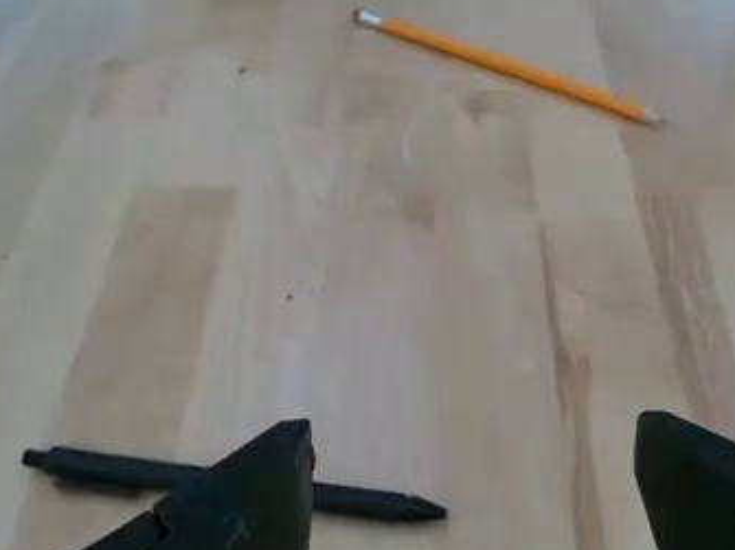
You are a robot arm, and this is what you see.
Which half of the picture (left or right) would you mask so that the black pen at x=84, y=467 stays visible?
Right

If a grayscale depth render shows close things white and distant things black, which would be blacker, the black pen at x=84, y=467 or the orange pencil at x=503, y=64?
The orange pencil

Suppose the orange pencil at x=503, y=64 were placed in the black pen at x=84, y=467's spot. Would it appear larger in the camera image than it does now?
Yes

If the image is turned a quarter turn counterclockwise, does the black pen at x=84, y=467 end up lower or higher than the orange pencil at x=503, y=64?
Lower

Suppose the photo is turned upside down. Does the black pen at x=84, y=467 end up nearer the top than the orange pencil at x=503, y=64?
Yes

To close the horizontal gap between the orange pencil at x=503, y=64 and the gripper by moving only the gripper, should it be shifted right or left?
Right

